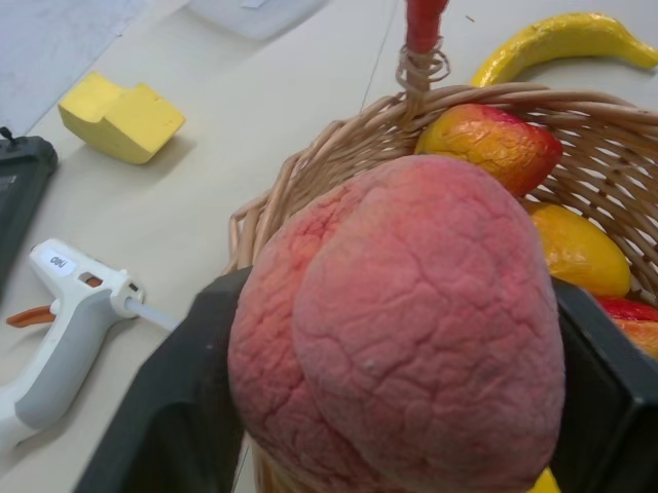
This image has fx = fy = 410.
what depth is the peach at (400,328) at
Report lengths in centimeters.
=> 5
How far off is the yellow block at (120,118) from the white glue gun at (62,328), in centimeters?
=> 17
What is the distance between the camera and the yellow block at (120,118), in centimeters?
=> 32
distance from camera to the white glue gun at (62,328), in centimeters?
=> 23
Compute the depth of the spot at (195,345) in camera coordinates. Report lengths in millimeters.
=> 63
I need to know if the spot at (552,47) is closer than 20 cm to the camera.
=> No
